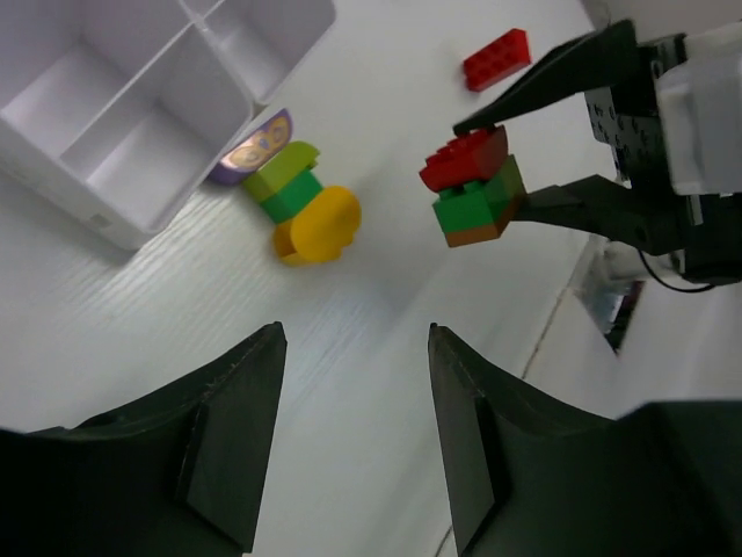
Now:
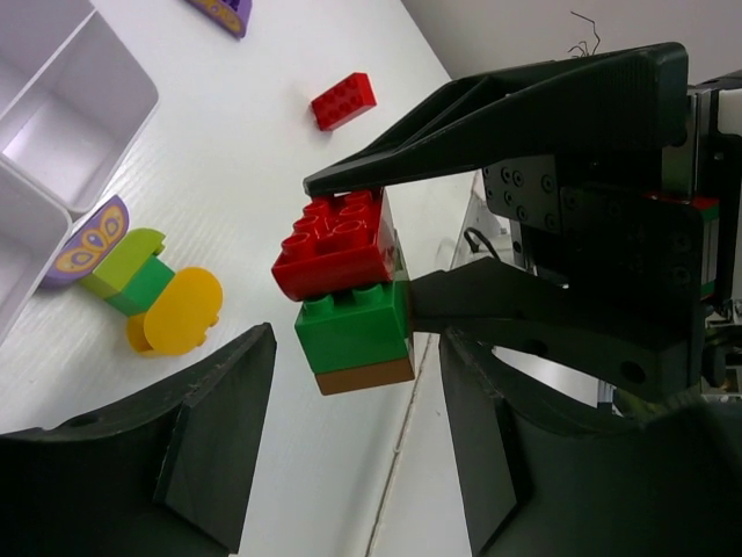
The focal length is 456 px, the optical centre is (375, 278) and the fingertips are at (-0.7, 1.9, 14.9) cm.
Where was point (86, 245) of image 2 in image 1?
[255, 146]
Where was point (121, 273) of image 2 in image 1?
[279, 177]
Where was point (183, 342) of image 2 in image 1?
[321, 254]
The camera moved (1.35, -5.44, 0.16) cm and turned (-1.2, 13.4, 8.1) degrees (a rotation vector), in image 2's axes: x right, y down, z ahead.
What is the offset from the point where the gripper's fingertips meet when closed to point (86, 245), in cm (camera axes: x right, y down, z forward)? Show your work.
In image 1: (255, 146)
Lens distortion: small
With the camera's turn undone = (255, 146) rotated by (1.2, -13.4, -8.1) degrees = (109, 150)
Disparity in y = 150 - 245 = -95 px
Pixels from centre = 150 - 278 = -128 px
Depth = (focal length * move down - pixels from centre * move ahead) / disparity = (456 * (-5.44) - (-128) * 0.16) / (-95) = (-2480.64 - (-20.48)) / (-95) = -2460.16 / (-95) = 25.9 cm
Right of the camera: about -16.6 cm
Down from the camera: about -1.9 cm
Offset = (right, down, depth) - fingertips = (-16.6, -1.9, 25.9) - (-0.7, 1.9, 14.9) = (-15.9, -3.8, 11.0) cm
Between the fingers? no
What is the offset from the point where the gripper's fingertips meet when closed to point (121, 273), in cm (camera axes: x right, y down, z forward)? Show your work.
In image 1: (279, 177)
Lens distortion: small
With the camera's turn undone = (279, 177) rotated by (1.2, -13.4, -8.1) degrees = (143, 182)
Disparity in y = 182 - 273 = -91 px
Pixels from centre = 182 - 278 = -96 px
Depth = (focal length * move down - pixels from centre * move ahead) / disparity = (456 * (-5.44) - (-96) * 0.16) / (-91) = (-2480.64 - (-15.36)) / (-91) = -2465.28 / (-91) = 27.1 cm
Right of the camera: about -15.3 cm
Down from the camera: about -0.3 cm
Offset = (right, down, depth) - fingertips = (-15.3, -0.3, 27.1) - (-0.7, 1.9, 14.9) = (-14.6, -2.2, 12.2) cm
Between the fingers? no
